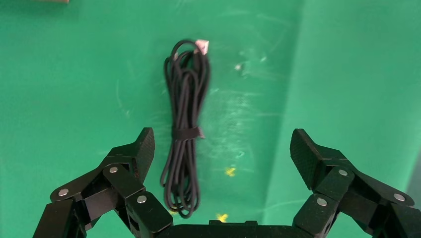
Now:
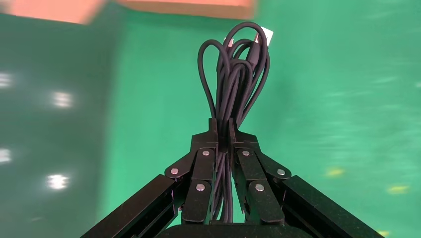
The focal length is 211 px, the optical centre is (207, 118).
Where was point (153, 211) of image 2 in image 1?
on the gripper
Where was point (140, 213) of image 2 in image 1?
on the gripper
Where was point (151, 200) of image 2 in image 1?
on the gripper
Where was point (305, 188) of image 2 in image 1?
on the gripper
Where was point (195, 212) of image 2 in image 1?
on the gripper
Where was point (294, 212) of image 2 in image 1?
on the gripper
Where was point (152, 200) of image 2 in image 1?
on the gripper
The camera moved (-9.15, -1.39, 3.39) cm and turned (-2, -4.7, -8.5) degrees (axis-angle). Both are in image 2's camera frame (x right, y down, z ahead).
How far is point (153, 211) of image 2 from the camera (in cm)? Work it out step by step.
In image 1: it moves with the camera, so can't triangulate
Estimated depth ~ 8.8 cm
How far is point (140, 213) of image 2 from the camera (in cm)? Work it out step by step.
In image 1: it moves with the camera, so can't triangulate
Estimated depth ~ 8.1 cm
